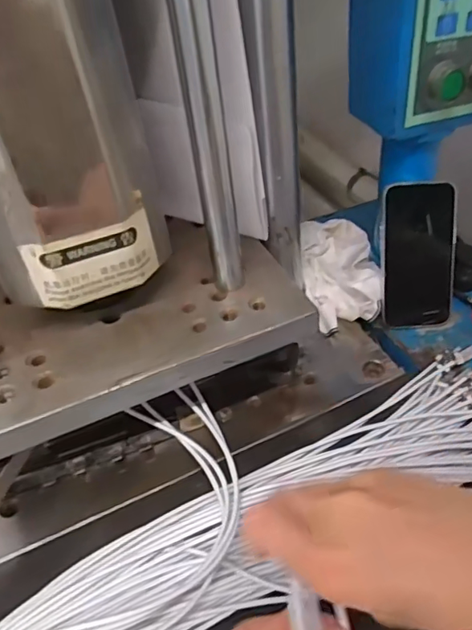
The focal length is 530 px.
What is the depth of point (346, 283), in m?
0.57
